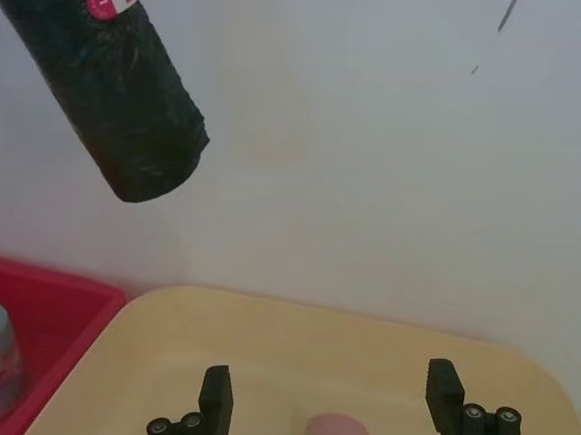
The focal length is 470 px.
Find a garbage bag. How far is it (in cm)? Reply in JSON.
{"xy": [117, 96], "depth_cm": 16.3}
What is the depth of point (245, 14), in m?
0.277
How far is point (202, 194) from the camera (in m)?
0.347
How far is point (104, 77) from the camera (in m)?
0.158
